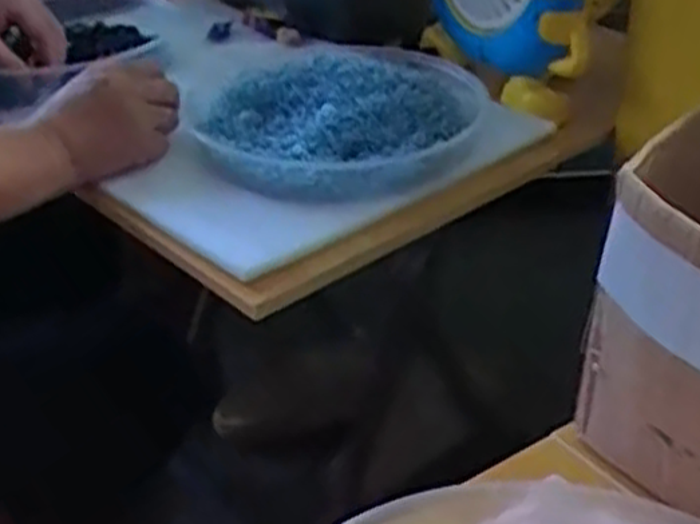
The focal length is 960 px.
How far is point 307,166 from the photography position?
674 millimetres

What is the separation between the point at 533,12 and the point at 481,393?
1.577 ft

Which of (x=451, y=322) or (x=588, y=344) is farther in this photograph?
(x=451, y=322)

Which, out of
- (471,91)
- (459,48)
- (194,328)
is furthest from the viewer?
(194,328)

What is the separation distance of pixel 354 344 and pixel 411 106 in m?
0.466

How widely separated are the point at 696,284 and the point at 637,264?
0.126ft

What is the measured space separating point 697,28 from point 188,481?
82.9 cm

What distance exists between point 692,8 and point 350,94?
26.2 centimetres

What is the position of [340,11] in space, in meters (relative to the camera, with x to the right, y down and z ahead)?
(-0.009, -0.248, 0.949)

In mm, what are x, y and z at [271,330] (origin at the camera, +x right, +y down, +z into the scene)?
(-100, 87, 1215)

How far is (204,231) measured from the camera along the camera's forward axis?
66.4 cm

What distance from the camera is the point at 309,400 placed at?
3.857 feet

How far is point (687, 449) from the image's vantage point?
1.299 feet

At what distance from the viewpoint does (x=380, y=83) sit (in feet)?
2.419

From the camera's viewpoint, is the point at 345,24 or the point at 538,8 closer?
the point at 538,8

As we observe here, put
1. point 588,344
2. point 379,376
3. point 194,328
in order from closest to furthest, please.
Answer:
point 588,344, point 379,376, point 194,328

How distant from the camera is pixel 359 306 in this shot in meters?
1.119

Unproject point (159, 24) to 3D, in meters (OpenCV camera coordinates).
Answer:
(-0.180, -0.225, 0.915)

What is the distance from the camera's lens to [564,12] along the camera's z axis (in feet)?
2.418

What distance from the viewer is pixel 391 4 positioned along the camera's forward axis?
39.34 inches

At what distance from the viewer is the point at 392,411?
3.402 feet

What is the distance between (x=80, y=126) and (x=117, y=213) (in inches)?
5.76
